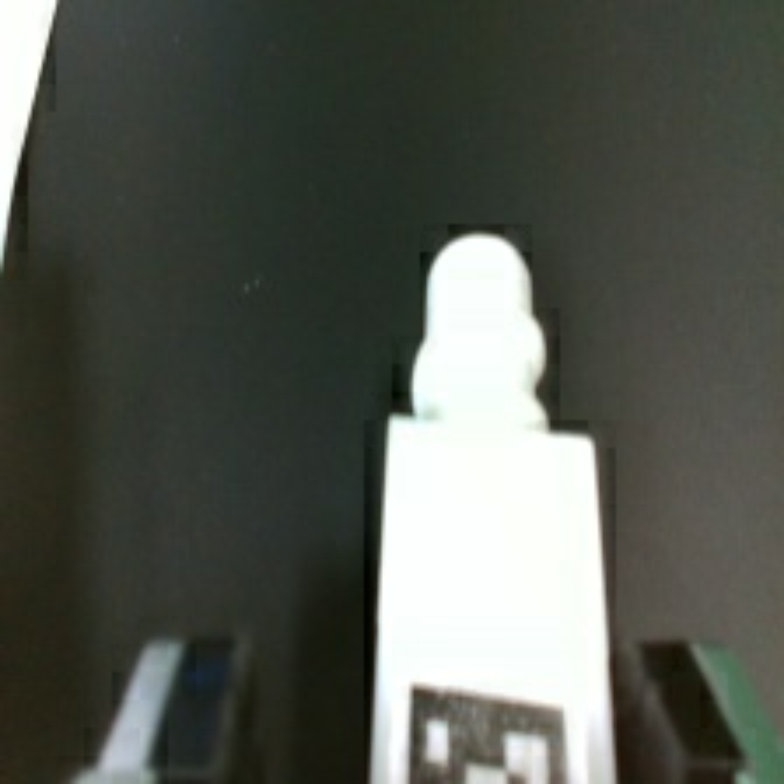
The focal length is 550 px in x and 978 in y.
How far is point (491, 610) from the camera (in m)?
0.071
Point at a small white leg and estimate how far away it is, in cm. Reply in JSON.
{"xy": [484, 561], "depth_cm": 7.3}
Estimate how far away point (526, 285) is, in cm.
10.1
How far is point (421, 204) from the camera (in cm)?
13.3
